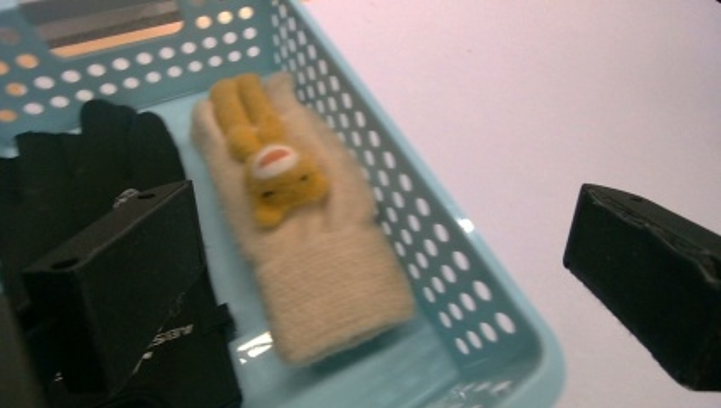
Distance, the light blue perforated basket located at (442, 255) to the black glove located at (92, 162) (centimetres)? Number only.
19.2
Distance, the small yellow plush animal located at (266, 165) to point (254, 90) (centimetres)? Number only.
8.5
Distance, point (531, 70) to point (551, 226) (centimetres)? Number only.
17.1
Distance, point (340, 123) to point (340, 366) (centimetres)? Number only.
13.5
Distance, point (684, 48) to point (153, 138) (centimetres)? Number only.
52.3
